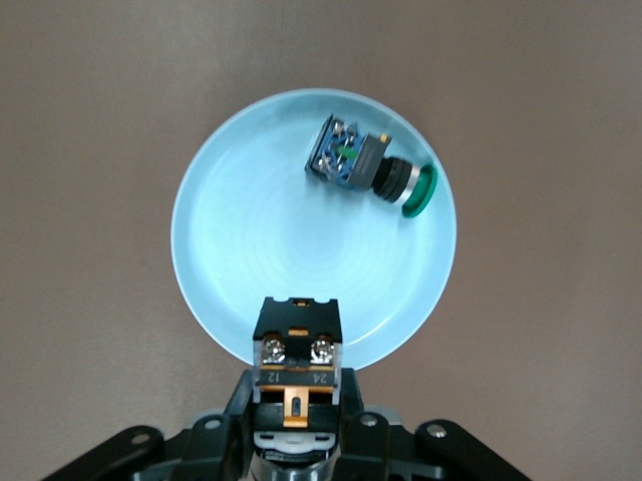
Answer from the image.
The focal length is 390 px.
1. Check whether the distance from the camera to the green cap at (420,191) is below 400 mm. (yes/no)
Yes
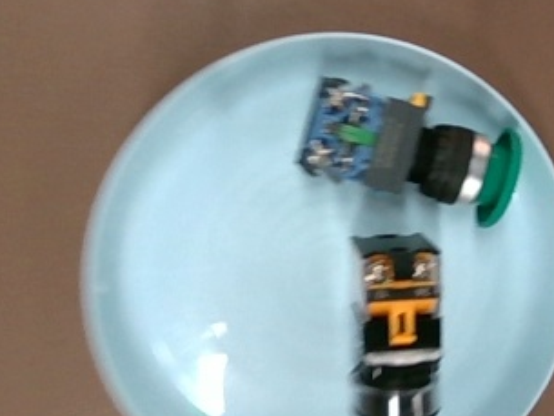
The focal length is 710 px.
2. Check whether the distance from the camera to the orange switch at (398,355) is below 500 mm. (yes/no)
Yes
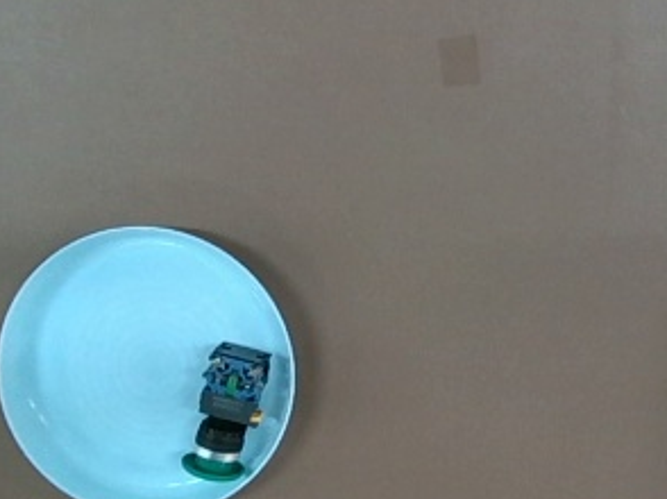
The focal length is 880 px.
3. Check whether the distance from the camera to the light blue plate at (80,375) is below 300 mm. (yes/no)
No
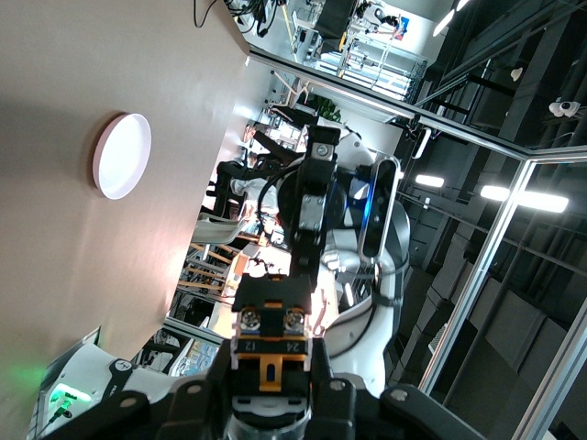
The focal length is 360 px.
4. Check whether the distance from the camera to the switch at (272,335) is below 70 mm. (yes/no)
No
